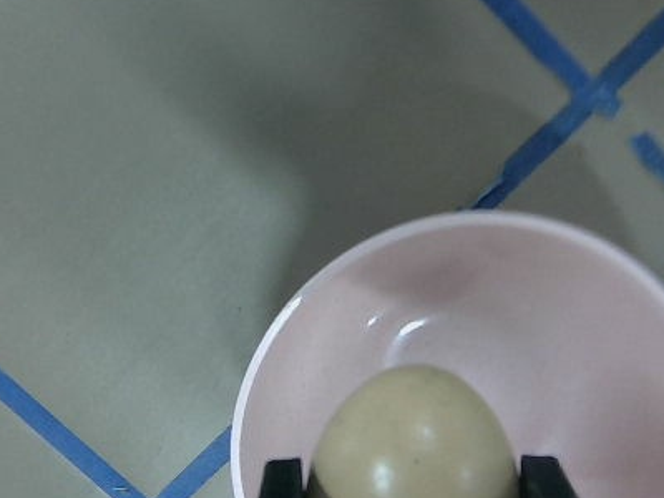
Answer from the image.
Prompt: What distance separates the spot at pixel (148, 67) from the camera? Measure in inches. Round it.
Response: Close to 12 in.

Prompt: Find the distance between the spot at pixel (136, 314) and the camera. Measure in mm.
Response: I'd estimate 315 mm.

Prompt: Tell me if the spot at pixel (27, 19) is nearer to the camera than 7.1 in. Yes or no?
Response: No.

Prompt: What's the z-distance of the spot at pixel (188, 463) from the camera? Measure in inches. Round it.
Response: Its depth is about 13 in.

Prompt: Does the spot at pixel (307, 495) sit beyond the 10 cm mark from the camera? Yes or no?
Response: Yes.

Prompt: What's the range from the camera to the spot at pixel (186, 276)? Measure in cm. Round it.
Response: Looks like 31 cm.

